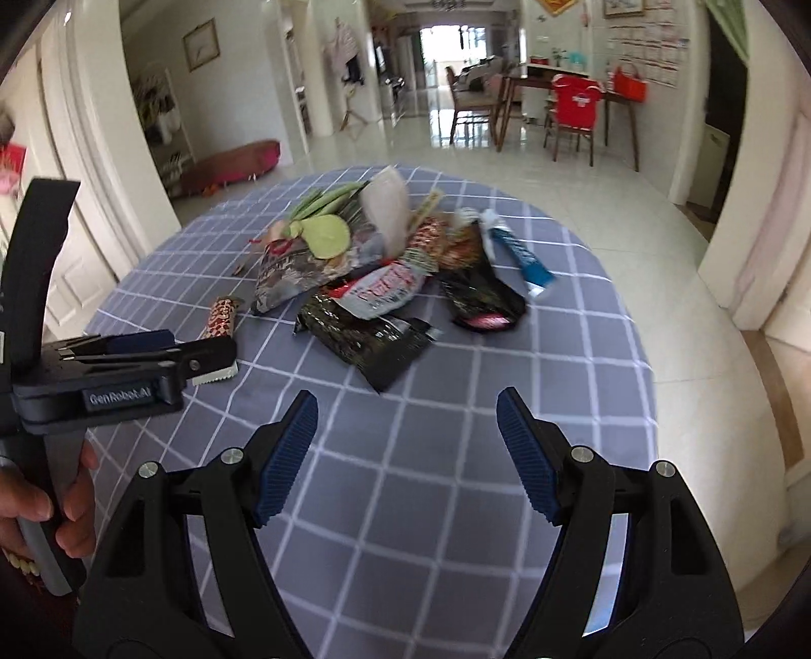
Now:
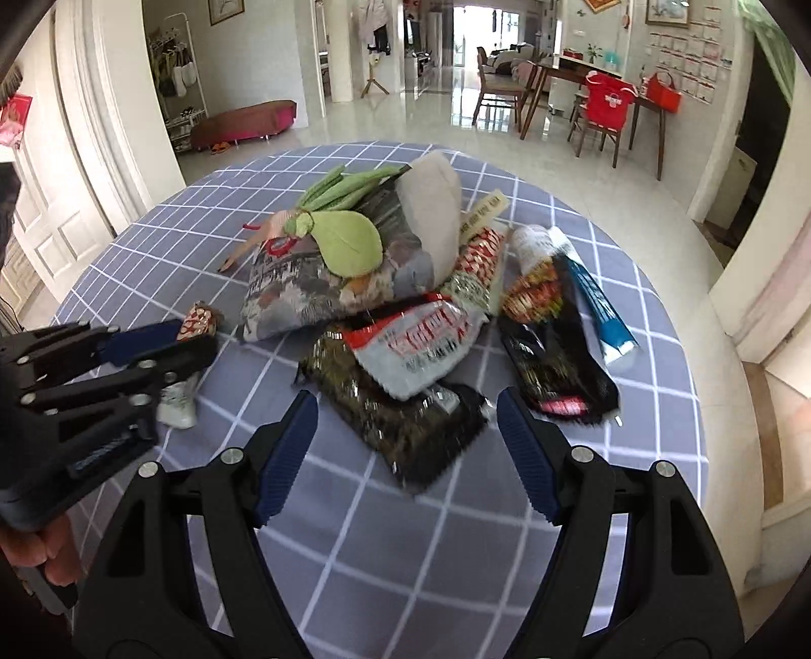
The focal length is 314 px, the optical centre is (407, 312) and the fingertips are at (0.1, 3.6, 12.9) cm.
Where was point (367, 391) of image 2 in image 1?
[344, 323]
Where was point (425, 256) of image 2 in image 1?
[379, 235]
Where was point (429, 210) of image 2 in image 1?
[382, 206]
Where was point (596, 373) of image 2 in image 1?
[511, 295]
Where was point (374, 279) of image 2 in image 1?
[345, 254]
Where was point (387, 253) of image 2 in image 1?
[353, 237]
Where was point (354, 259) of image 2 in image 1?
[331, 245]
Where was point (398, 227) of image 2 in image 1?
[361, 221]
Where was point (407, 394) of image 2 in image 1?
[369, 317]
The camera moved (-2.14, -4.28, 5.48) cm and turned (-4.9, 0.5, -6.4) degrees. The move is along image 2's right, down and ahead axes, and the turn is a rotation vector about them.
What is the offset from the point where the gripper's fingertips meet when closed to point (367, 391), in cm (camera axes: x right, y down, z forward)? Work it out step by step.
Same point in image 1: (344, 323)
Lens distortion: small
With the camera's turn undone = (344, 323) rotated by (4.9, -0.5, 6.4) degrees = (342, 289)
Disparity in y = 289 - 391 = -102 px
Pixels from centre = 289 - 312 = -23 px
Depth = (focal length · move down - pixels from centre · move ahead) / disparity = (314 · (-4.28) - (-23) · 5.48) / (-102) = (-1343.92 - (-126.04)) / (-102) = -1217.88 / (-102) = 11.9 cm
Right of the camera = (x - centre x) · depth / focal length = (367 - 407) · 11.9 / 314 = -1.5 cm
Down from the camera = (y - centre y) · depth / focal length = (391 - 312) · 11.9 / 314 = 3.0 cm
From the fingertips = (right, down, depth) - fingertips = (-1.5, 3.0, 11.9) - (0.1, 3.6, 12.9) = (-1.6, -0.6, -1.0) cm
Between the fingers? yes
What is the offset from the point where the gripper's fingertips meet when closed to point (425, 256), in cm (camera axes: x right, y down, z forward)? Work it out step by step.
Same point in image 1: (379, 235)
Lens distortion: small
With the camera's turn undone = (379, 235) rotated by (4.9, -0.5, 6.4) degrees = (386, 203)
Disparity in y = 203 - 256 = -53 px
Pixels from centre = 203 - 312 = -109 px
Depth = (focal length · move down - pixels from centre · move ahead) / disparity = (314 · (-4.28) - (-109) · 5.48) / (-53) = (-1343.92 - (-597.32)) / (-53) = -746.6 / (-53) = 14.1 cm
Right of the camera = (x - centre x) · depth / focal length = (425 - 407) · 14.1 / 314 = 0.8 cm
Down from the camera = (y - centre y) · depth / focal length = (256 - 312) · 14.1 / 314 = -2.5 cm
From the fingertips = (right, down, depth) - fingertips = (0.8, -2.5, 14.1) - (0.1, 3.6, 12.9) = (0.7, -6.1, 1.2) cm
Between the fingers? no
